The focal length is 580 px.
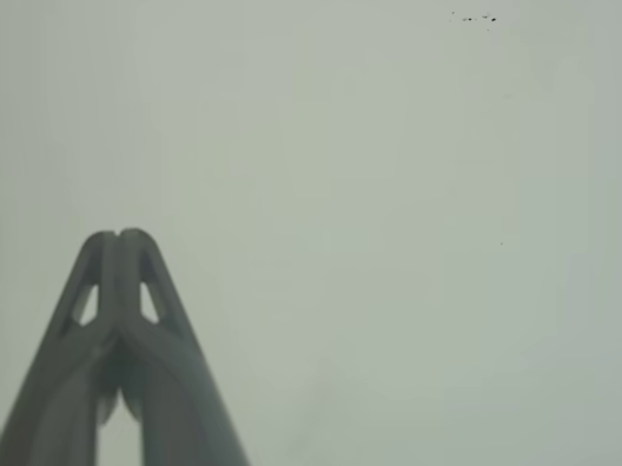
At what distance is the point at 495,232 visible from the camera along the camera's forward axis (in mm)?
826

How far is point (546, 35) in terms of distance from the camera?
0.68 metres

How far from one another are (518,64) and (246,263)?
381mm

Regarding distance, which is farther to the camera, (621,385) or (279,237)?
(621,385)

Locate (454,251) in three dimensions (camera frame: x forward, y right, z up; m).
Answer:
(0.831, 0.177, -0.022)

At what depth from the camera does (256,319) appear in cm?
84.1

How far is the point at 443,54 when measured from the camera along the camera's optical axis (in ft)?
2.18

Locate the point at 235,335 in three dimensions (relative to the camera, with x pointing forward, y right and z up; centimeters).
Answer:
(85.3, -11.0, -15.0)

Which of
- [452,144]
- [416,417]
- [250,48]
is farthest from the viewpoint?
[416,417]

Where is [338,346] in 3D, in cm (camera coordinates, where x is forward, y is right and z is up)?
(90.4, 3.6, -16.6)

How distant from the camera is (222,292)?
79.7cm

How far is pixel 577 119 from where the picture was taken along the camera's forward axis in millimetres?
749

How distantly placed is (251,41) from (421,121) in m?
0.22

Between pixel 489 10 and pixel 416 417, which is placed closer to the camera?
pixel 489 10

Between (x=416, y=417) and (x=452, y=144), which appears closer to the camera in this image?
(x=452, y=144)

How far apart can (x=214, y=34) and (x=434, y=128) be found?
0.28 meters

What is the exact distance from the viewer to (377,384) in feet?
3.19

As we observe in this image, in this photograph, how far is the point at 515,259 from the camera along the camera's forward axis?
2.823ft

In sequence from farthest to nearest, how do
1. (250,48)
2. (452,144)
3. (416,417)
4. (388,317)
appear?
(416,417) > (388,317) > (452,144) > (250,48)

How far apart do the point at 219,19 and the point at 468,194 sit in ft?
1.25

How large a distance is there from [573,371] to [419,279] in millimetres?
339

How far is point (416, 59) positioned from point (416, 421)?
633 millimetres

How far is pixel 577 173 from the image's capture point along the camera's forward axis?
794 millimetres
